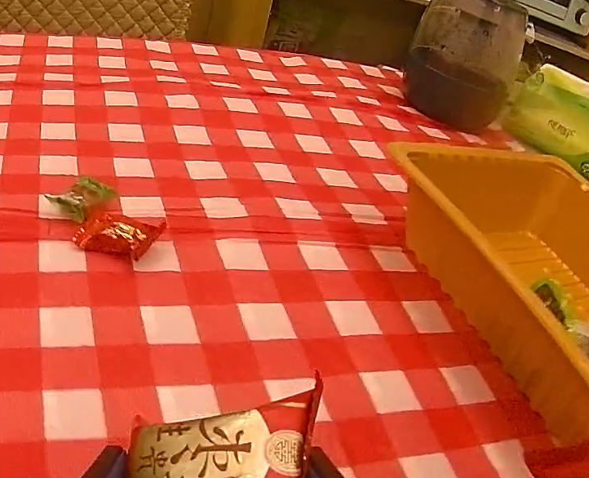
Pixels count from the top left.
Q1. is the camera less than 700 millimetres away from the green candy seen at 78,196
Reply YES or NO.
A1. YES

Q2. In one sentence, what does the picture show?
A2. It shows wrapped candies and an orange-yellow tray on a checkered tablecloth, with a container of dark liquid in the background.

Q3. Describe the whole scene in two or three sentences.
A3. A table is covered with a red and white checkered cloth, with a green and a red wrapped candy lying on the left and an orange-yellow tray on the right holding a green-wrapped item. At the bottom edge, the gripper is at a red and gold wrapped item with Chinese characters on it. A clear container of dark liquid and a green package stand at the back right.

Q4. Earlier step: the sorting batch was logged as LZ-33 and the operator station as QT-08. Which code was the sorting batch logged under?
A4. Batch LZ-33

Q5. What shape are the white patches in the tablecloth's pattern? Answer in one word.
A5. Square

